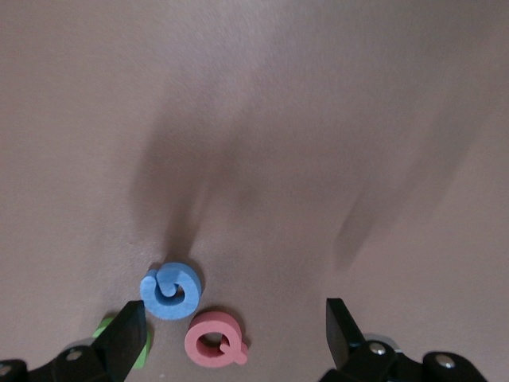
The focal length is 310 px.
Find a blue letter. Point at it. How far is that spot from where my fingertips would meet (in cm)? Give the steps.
Where the fingertips would meet: at (236, 304), depth ≈ 16.4 cm
Blue letter: at (171, 290), depth ≈ 16.5 cm
Forward = object depth - fingertip depth = 16.5 - 16.4 = 0.1 cm
Right of the fingertips ≈ -3.5 cm
Down from the fingertips ≈ -0.7 cm
Distance = √(forward² + right² + down²) = √(0.1² + (-3.5)² + (-0.7)²) = 3.6 cm
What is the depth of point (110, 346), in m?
0.114
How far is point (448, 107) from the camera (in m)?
0.150
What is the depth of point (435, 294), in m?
0.178
